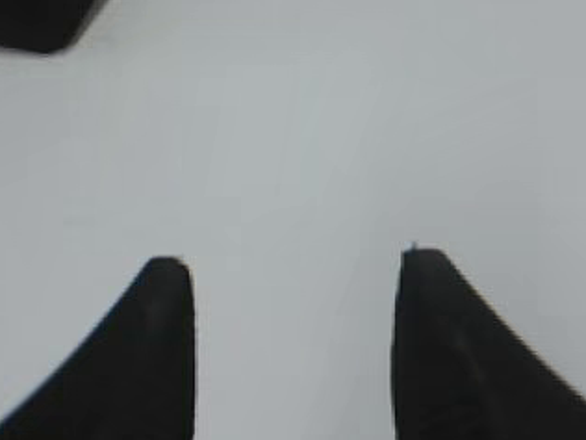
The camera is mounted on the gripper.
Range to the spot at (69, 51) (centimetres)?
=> 40.8 cm
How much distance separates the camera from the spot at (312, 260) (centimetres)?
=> 35.9 cm
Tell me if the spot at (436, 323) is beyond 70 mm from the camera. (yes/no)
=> yes
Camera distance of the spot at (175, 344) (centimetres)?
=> 10.3 cm
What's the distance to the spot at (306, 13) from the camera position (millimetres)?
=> 417 mm
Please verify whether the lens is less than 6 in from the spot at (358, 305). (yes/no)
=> no
